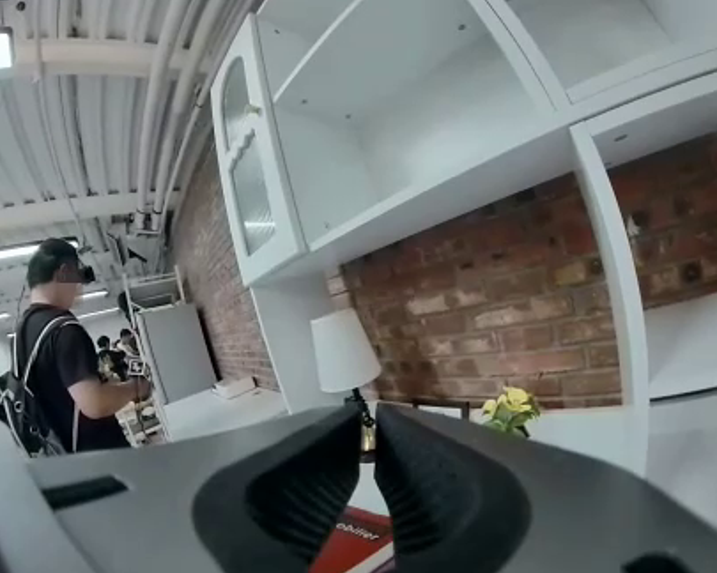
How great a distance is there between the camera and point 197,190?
6.678 feet

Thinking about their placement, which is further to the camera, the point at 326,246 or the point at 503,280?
the point at 503,280

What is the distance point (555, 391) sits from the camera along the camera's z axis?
1.576 feet

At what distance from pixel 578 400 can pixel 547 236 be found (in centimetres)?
35.6

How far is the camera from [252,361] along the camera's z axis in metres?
1.780

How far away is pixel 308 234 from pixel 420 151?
0.302 metres

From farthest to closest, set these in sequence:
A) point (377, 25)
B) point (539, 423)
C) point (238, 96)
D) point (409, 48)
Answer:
point (238, 96)
point (539, 423)
point (409, 48)
point (377, 25)

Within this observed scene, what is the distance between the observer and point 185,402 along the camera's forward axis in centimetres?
179.5

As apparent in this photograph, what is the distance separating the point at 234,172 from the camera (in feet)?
2.026

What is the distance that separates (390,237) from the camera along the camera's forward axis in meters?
0.559

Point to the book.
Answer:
(353, 545)

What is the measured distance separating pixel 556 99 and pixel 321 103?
0.477m

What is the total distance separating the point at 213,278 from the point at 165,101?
1.352 meters

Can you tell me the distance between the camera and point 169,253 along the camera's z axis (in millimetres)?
3342

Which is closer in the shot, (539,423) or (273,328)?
(539,423)

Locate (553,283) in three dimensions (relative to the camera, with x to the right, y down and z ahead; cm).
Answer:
(38.3, -0.1, 45.5)

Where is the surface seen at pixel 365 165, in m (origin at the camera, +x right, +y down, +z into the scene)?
(0.016, -0.301, 0.625)

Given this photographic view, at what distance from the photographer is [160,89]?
3.580 feet
